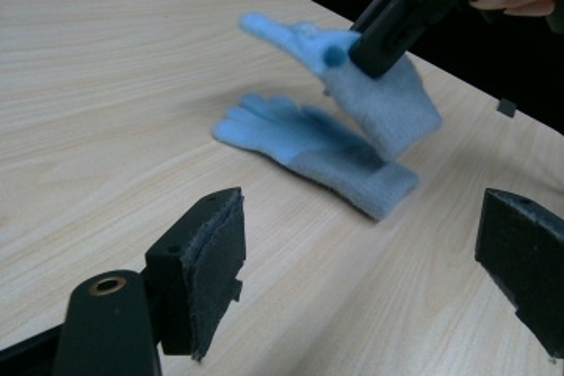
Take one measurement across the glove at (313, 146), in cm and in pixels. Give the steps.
True span ≈ 13.1 cm
Endpoints: (234, 106), (405, 193)
Span in pixels = √((405 - 234)² + (193 - 106)²) = 192 px
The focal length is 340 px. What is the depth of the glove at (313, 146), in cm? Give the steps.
Distance from the camera = focal length × true span / span in pixels = 340 × 13.1 / 192 = 23.2 cm
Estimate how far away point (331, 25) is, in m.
0.443
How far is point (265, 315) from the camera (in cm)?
14.3
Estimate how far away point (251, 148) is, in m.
0.212
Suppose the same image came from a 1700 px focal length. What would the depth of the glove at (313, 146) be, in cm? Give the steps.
Distance from the camera = focal length × true span / span in pixels = 1700 × 13.1 / 192 = 116.0 cm
